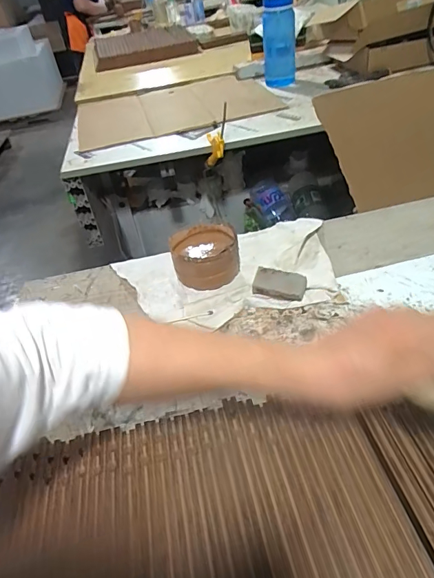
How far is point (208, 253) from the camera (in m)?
0.605
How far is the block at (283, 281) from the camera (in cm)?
56.4
